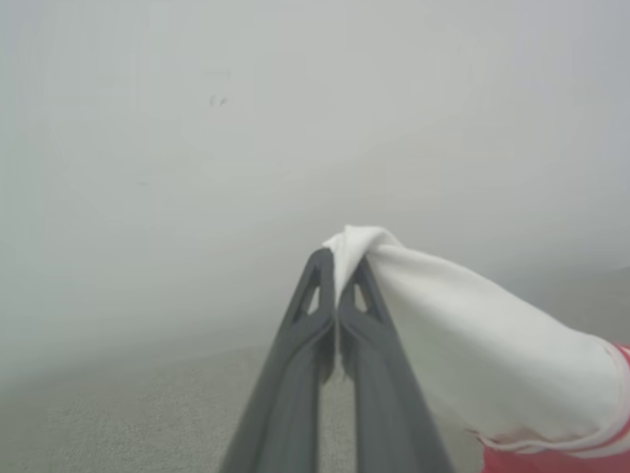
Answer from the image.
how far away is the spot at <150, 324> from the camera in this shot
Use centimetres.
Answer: Roughly 62.1 centimetres.
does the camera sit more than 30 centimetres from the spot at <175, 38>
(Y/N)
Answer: Y.
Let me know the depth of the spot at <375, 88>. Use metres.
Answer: Roughly 0.487 metres.
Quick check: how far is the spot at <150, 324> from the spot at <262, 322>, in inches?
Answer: Roughly 6.4 inches.
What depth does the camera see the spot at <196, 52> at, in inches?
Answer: Roughly 17.6 inches.
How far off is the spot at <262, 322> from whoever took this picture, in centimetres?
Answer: Roughly 64.5 centimetres.
